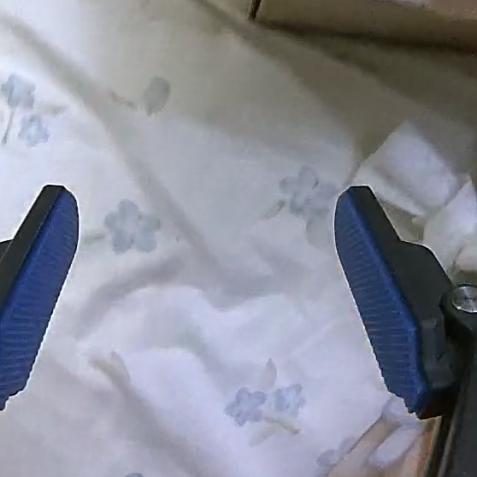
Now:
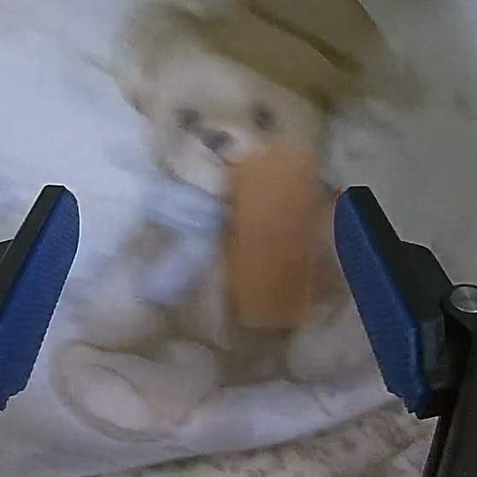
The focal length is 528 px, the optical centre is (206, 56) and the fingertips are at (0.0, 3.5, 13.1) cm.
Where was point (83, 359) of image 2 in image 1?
out of view
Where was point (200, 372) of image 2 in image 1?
out of view
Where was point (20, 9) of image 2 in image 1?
[326, 277]
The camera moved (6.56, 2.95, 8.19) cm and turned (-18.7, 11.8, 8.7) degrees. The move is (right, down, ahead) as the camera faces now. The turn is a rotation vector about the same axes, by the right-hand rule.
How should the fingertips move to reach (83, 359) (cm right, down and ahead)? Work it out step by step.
Match in image 1: out of view, so can't triangulate
Estimated depth ≈ 13.1 cm
Right of the camera ≈ -3.5 cm
Down from the camera ≈ 8.7 cm
From the fingertips = (right, down, depth) - fingertips = (-3.5, 8.7, 13.1) - (0.0, 3.5, 13.1) = (-3.5, 5.2, 0.0) cm
If I closed now, would that point be between the fingertips? no
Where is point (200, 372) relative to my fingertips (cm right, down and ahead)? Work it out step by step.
Match in image 1: out of view, so can't triangulate
Estimated depth ≈ 13.8 cm
Right of the camera ≈ -0.2 cm
Down from the camera ≈ 9.5 cm
From the fingertips = (right, down, depth) - fingertips = (-0.2, 9.5, 13.8) - (0.0, 3.5, 13.1) = (-0.2, 6.0, 0.7) cm
If I closed now, would that point be between the fingertips? no
